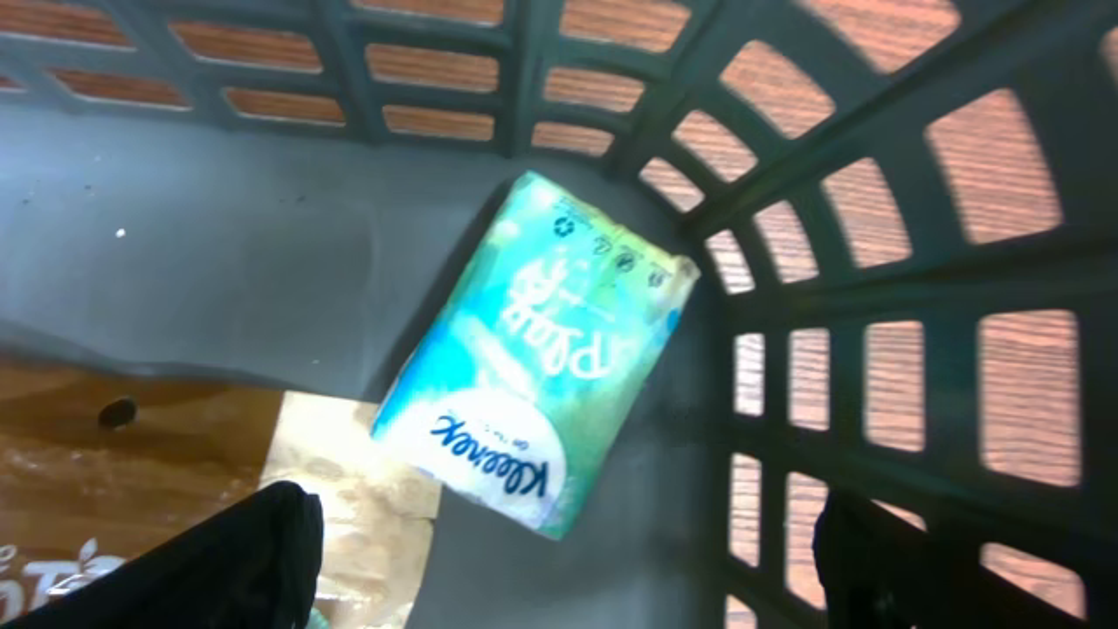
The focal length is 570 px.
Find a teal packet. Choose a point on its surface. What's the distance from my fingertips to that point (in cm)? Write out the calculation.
Where the fingertips would meet: pixel (554, 516), depth ≈ 9.5 cm
Teal packet: pixel (507, 407), depth ≈ 13.2 cm
Forward = object depth − fingertip depth = 13.2 − 9.5 = 3.7 cm
Right of the fingertips ≈ -1.1 cm
Down from the fingertips ≈ -1.2 cm
Total distance = √(forward² + right² + down²) = √(3.7² + (-1.1)² + (-1.2)²) = 4.0 cm
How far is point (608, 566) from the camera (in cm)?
16.0
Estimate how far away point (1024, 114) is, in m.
0.071
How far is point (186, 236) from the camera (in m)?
0.149
